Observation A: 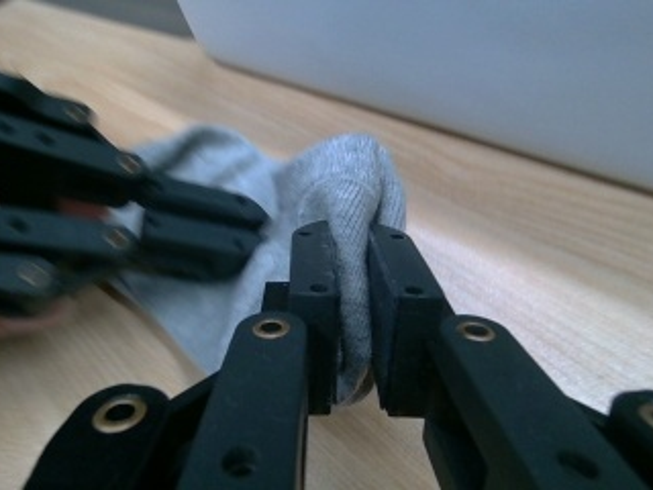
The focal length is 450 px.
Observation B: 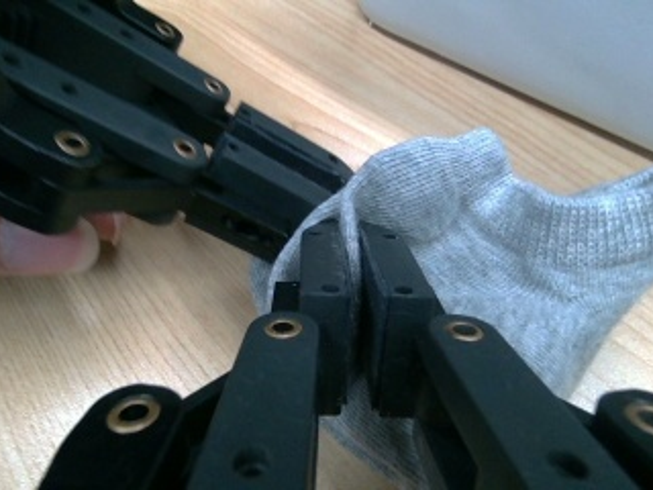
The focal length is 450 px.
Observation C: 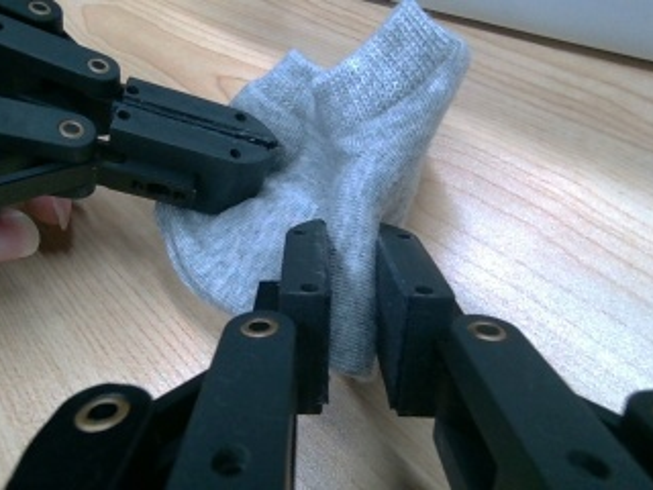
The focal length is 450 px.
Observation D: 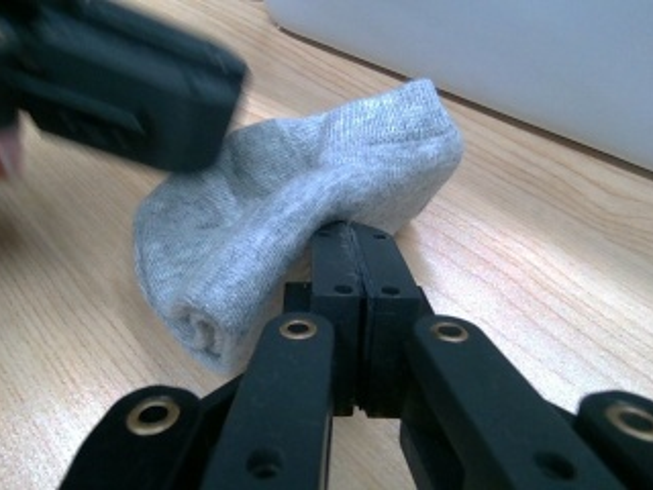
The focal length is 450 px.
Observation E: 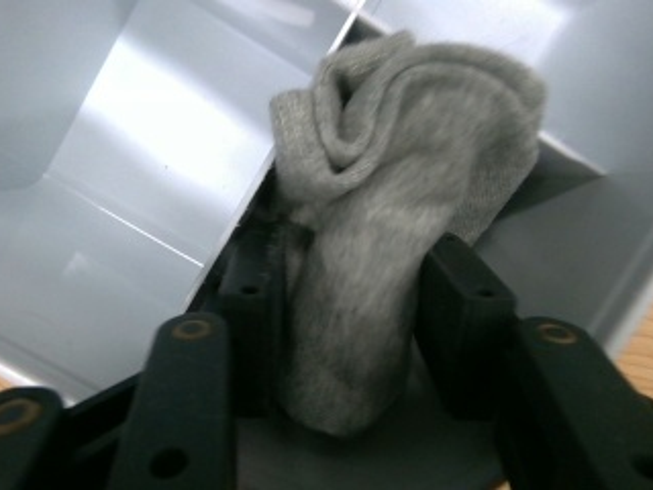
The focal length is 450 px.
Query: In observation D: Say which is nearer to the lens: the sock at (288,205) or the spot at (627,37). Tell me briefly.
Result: Pretty sure it's the sock at (288,205).
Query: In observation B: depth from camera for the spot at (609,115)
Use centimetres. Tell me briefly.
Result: Roughly 14.8 cm.
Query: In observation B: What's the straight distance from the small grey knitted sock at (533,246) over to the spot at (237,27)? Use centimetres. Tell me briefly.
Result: ~17.1 cm
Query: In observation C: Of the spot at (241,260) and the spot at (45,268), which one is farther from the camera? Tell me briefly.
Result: The spot at (45,268).
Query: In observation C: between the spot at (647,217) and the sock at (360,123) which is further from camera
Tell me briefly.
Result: The spot at (647,217) is further away.
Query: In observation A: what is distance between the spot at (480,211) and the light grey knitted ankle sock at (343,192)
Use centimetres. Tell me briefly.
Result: Just about 8.6 cm.
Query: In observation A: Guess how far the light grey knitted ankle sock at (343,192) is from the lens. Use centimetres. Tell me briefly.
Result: Roughly 9.3 cm from the viewpoint.
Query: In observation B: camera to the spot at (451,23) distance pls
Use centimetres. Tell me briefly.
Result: Depth: 16.7 cm.
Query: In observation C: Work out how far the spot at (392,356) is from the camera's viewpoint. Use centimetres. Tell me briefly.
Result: About 7.4 cm from the camera.
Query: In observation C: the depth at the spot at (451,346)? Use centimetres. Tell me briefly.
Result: It's roughly 6.6 cm from the lens.
